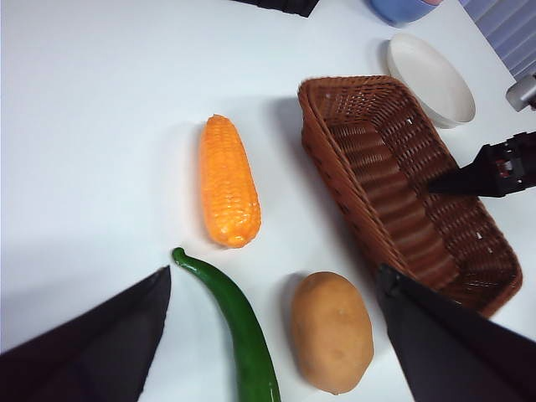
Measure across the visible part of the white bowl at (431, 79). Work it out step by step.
Real size ≈ 20.0 cm
Edges: (392, 38), (469, 121)
Size in the image = √((469 - 392)² + (121 - 38)²) = 113 px
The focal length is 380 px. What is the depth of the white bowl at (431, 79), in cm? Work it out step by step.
Depth = focal length · real size / size in the image = 380 · 20.0 / 113 = 67.3 cm
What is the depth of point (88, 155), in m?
0.33
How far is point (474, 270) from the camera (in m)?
0.43
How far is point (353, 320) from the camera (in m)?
0.29
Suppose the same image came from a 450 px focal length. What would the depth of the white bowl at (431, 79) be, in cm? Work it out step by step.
Depth = focal length · real size / size in the image = 450 · 20.0 / 113 = 79.6 cm
